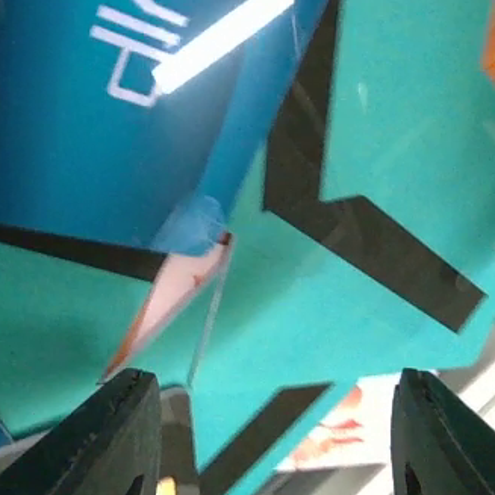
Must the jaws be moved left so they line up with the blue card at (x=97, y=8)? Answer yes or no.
Yes.
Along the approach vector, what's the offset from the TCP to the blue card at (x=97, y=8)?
Around 0.7 cm to go.
